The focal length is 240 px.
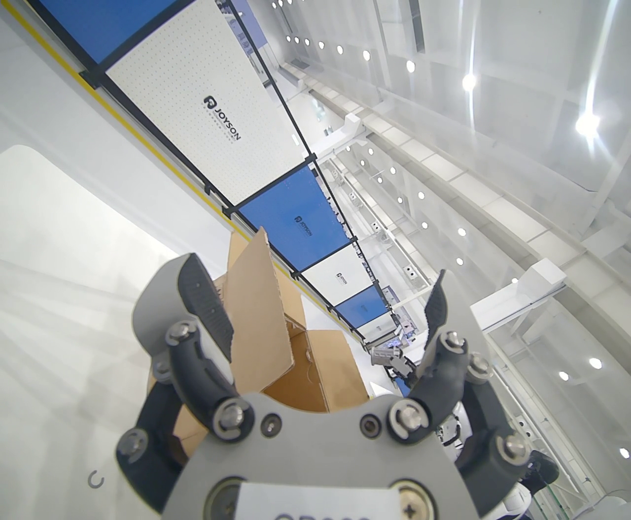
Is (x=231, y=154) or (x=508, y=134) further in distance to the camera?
(x=508, y=134)

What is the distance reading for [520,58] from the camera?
520.2 cm

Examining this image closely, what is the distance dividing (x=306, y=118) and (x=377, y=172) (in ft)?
12.22

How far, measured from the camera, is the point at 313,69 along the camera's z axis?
34.020 ft

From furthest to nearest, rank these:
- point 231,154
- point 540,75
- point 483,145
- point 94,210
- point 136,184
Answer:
1. point 483,145
2. point 540,75
3. point 231,154
4. point 136,184
5. point 94,210

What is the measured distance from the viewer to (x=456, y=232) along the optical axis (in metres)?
8.56

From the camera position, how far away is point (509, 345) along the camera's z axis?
8.15 meters

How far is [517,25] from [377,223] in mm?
6311

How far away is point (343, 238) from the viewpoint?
140.18 inches

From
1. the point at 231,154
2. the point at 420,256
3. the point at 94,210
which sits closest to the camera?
the point at 94,210

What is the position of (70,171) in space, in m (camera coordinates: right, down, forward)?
(-1.301, -0.461, 1.128)

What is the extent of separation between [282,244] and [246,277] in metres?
2.98

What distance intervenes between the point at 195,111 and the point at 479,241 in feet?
29.18

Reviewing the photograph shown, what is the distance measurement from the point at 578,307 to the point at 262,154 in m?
9.07

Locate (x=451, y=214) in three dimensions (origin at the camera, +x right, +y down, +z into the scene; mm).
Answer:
(4689, -1657, 8380)

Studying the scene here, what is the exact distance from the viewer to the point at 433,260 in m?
8.96

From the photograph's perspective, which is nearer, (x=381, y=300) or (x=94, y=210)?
(x=94, y=210)

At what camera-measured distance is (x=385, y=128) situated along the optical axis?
9.46 metres

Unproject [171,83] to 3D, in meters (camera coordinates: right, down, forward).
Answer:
(-1.181, -1.393, 1.755)

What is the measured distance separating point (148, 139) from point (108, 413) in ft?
7.85

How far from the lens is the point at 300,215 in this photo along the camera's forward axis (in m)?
3.03

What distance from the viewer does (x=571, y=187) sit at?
5.96m

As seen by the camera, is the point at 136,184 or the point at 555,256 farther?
the point at 555,256
